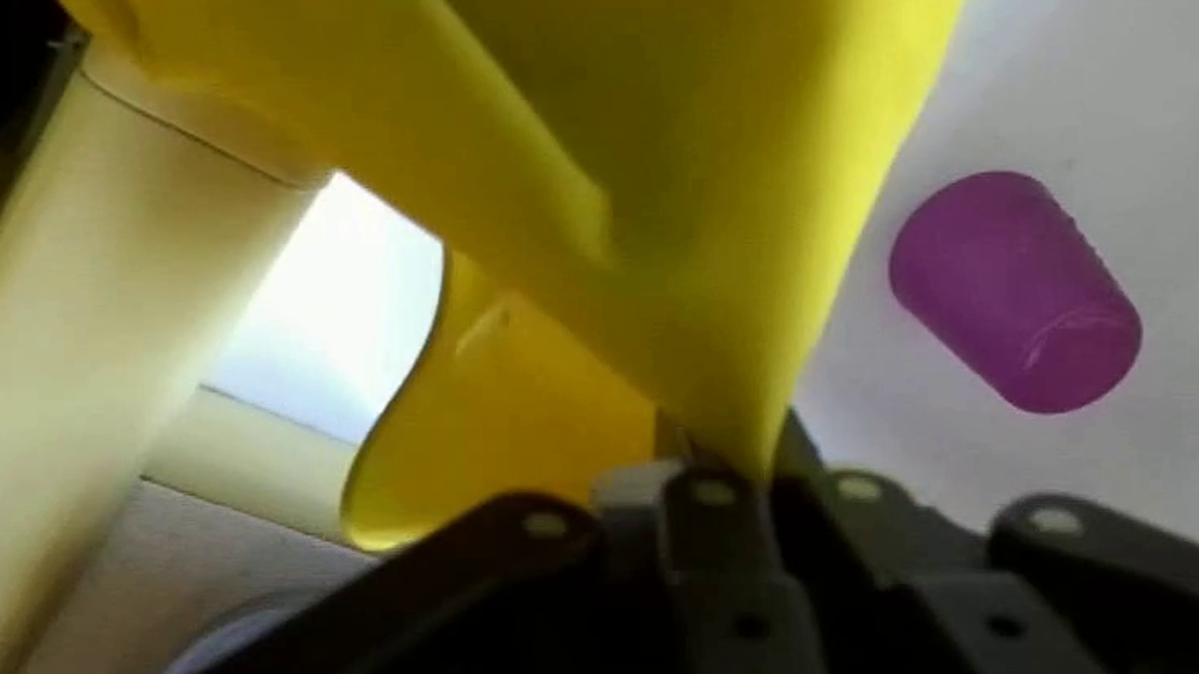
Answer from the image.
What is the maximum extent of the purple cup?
10.2 cm
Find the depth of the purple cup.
46.2 cm
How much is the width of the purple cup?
6.6 cm
